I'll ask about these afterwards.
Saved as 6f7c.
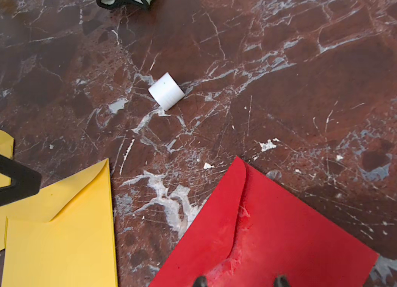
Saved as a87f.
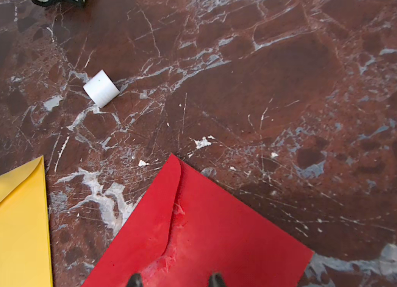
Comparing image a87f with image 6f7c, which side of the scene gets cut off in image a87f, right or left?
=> Left.
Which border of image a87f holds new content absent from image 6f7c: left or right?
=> Right.
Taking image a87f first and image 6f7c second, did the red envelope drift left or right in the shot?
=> Right.
